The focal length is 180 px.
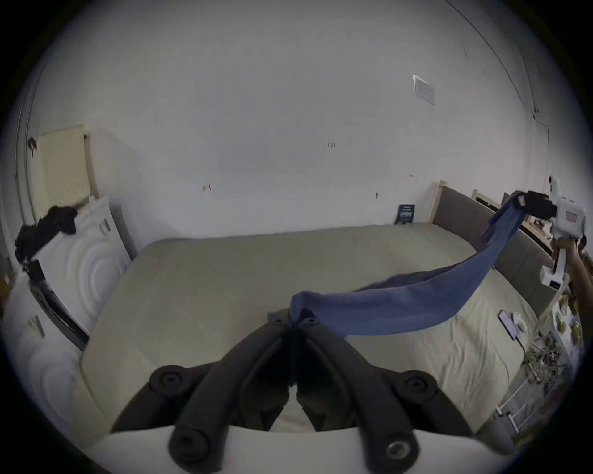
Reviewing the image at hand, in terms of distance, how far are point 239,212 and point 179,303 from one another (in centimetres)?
54.9

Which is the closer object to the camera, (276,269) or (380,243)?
(276,269)

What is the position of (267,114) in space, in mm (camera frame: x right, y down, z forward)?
(-136, -568, 672)

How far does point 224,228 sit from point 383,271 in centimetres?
81.9

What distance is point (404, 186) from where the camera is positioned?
1005 mm

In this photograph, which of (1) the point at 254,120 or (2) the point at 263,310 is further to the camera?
(1) the point at 254,120

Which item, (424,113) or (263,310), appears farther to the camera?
(424,113)

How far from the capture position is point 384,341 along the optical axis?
39.7cm

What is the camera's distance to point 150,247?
74.1 cm

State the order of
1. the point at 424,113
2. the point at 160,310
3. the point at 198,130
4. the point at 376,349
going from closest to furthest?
the point at 376,349 → the point at 160,310 → the point at 198,130 → the point at 424,113

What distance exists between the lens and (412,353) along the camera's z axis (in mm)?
348

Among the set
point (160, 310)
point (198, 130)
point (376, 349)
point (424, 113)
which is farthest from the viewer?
point (424, 113)

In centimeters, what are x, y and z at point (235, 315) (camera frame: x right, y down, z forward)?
(-18.5, 23.4, 47.4)

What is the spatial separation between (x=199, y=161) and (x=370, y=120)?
0.908m

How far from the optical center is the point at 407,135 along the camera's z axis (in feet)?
2.700

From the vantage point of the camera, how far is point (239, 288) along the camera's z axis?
0.572 m

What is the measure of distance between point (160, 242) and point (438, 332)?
132.2 centimetres

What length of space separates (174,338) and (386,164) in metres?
1.271

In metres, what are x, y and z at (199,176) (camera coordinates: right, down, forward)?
(-0.480, -0.306, 0.749)

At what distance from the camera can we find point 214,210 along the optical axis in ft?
2.794

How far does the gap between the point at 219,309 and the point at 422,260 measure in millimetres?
893

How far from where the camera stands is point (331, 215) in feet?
3.288

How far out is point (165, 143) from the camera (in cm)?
61.8
